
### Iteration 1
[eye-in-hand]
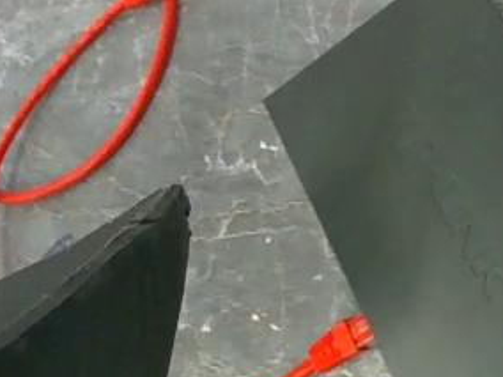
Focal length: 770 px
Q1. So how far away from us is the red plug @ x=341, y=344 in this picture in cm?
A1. 29.2 centimeters.

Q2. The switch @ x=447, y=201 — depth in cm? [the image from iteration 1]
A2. 26.6 centimeters.

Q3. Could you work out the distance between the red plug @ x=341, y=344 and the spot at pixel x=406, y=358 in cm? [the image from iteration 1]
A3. 3.3 centimeters.


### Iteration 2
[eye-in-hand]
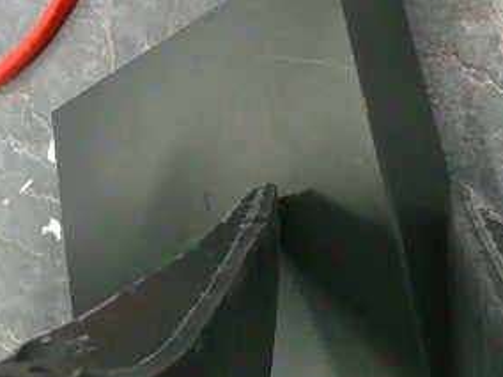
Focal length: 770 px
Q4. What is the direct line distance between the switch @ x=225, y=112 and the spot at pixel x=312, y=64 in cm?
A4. 2.7 centimeters.

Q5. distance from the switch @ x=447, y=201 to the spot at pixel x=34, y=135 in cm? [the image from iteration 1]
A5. 25.6 centimeters.


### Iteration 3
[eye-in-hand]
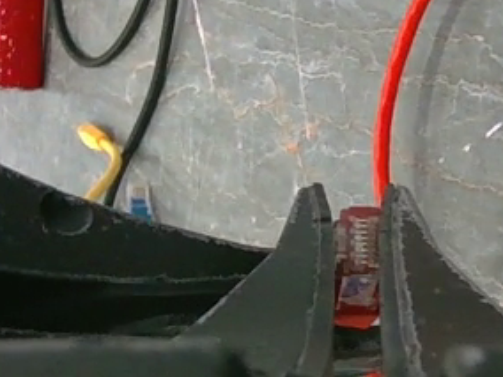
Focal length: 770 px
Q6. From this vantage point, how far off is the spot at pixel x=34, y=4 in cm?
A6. 61.3 centimeters.

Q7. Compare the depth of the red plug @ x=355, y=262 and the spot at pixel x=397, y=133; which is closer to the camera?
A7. The red plug @ x=355, y=262.

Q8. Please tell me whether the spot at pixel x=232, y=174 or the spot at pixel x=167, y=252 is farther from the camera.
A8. The spot at pixel x=232, y=174.

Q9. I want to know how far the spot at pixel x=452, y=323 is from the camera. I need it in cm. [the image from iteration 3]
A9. 8.1 centimeters.

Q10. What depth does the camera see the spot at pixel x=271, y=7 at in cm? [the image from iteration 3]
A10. 35.0 centimeters.

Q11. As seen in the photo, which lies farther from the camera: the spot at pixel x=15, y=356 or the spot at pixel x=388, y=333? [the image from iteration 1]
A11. The spot at pixel x=388, y=333.

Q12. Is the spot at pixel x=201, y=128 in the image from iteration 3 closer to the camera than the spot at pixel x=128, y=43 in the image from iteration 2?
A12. No.

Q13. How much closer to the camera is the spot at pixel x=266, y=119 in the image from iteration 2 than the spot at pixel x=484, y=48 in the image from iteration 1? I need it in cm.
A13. 10.5 centimeters.

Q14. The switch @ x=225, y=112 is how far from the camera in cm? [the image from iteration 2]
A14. 17.1 centimeters.

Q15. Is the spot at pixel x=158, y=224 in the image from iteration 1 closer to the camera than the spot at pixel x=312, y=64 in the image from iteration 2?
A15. Yes.

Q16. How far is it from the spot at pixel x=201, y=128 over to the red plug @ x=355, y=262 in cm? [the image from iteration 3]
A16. 31.4 centimeters.

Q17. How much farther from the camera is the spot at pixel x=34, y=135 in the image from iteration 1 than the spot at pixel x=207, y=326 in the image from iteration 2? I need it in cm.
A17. 35.4 centimeters.

